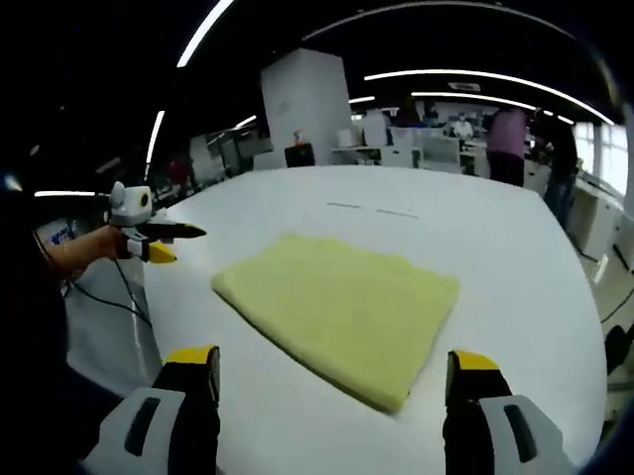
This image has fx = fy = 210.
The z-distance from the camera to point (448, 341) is 19.7 centimeters.
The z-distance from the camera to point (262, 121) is 302.7 centimeters.
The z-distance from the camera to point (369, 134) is 227.0 centimeters.
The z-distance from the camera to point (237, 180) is 159.3 centimeters.
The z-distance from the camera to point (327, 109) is 269.0 centimeters.
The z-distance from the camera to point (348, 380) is 18.1 centimeters.
